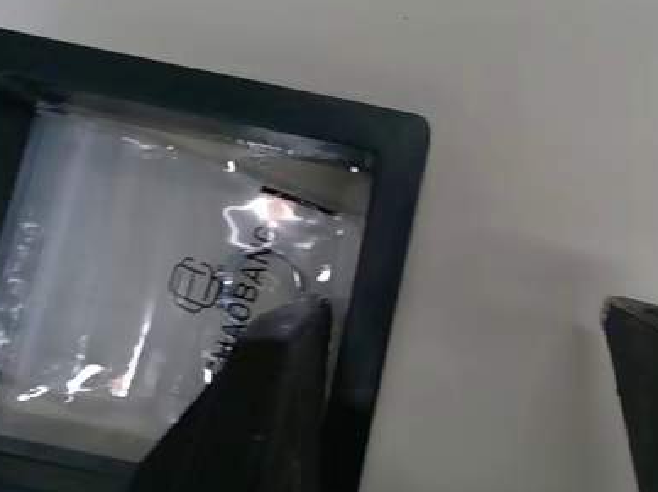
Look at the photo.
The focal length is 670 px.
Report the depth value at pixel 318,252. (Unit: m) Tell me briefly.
It's about 0.107 m away.

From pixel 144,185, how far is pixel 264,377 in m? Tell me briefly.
They're about 0.052 m apart.

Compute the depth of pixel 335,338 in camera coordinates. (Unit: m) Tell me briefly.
Approximately 0.103 m.

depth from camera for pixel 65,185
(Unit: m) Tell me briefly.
It's roughly 0.111 m from the lens.

